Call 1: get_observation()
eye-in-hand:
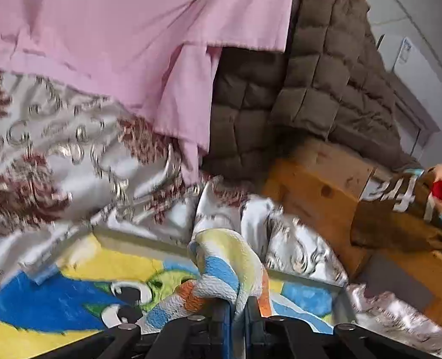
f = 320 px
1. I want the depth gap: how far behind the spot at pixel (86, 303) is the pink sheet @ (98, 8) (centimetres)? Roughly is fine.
48 centimeters
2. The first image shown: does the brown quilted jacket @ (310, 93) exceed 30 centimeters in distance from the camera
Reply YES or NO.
YES
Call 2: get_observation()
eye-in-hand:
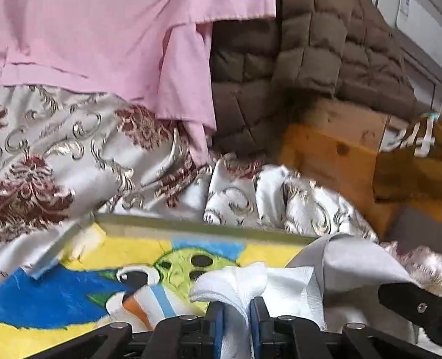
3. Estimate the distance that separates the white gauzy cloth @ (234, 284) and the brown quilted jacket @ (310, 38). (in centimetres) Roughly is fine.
58 centimeters
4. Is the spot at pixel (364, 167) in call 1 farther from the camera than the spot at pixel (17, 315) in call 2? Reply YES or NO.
YES
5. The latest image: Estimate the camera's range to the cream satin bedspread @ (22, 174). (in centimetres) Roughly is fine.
41 centimeters
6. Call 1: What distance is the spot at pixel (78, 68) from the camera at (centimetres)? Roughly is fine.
71 centimeters
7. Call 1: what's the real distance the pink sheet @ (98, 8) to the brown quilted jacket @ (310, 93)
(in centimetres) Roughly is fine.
65 centimeters
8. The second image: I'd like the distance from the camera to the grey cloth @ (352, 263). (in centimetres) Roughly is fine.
16 centimeters
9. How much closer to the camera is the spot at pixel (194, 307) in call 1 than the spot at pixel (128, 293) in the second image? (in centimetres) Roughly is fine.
17 centimeters
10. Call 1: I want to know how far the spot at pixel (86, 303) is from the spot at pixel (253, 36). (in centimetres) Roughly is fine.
65 centimeters
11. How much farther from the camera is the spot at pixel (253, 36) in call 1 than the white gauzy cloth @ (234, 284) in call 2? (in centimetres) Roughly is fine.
57 centimeters
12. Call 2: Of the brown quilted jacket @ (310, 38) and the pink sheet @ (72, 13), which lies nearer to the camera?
The brown quilted jacket
